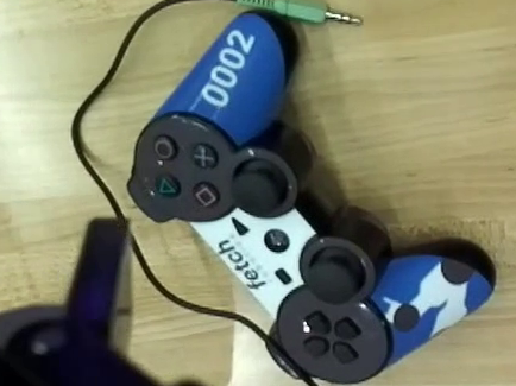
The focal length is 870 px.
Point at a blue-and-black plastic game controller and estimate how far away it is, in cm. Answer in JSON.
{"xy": [357, 298], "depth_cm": 32.9}
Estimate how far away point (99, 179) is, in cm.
40.7
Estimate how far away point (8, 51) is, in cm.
40.1
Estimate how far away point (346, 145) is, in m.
0.370
